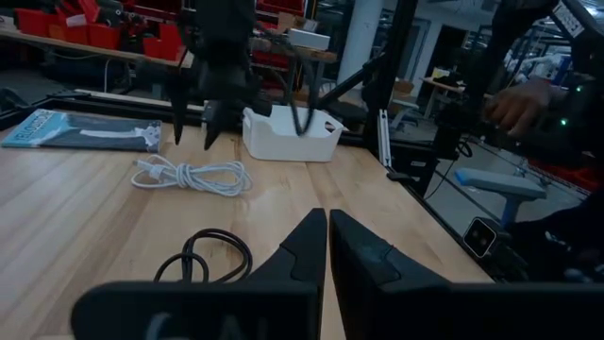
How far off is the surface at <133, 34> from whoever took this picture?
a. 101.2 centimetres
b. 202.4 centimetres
b.
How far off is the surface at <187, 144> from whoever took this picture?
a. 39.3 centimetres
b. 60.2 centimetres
b.
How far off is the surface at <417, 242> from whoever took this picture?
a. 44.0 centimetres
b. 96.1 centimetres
a.
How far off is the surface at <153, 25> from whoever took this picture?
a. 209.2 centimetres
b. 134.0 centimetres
a.
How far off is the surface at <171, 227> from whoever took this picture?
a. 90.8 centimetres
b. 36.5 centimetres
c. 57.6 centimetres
b.
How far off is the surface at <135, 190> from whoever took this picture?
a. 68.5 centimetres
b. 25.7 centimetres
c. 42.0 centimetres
c.
